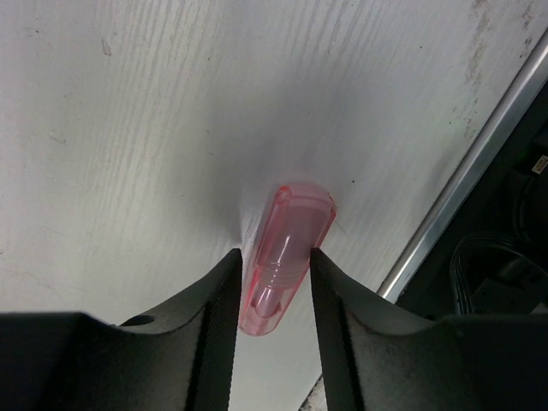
Input: Distance of the metal rail near x=466, y=180 relative to the point at x=247, y=334? Tell me briefly.
Output: roughly 134 mm
Input: Distance of the point at x=503, y=289 relative to the point at x=374, y=160? Tell me briefly.
Output: roughly 107 mm
Input: Distance of the point at x=335, y=101 relative to the point at x=270, y=217? Tell me briefly.
Output: roughly 55 mm
Input: Distance of the point at x=338, y=218 relative to the point at x=211, y=113? Tell me briefly.
Output: roughly 72 mm
Input: Find the distance between the metal rail near x=466, y=180 and the camera. Answer in a sentence.
Output: It's about 147 mm away.
Input: Estimate how far from the lens the point at x=270, y=217 is. Answer in a sentence.
Output: It's roughly 148 mm from the lens.
Input: The point at x=335, y=101 closer than the point at x=338, y=218?
Output: Yes
Input: For this photo, is the point at x=211, y=113 or the point at x=503, y=289 closer to the camera? Answer in a sentence.
Output: That's the point at x=211, y=113.
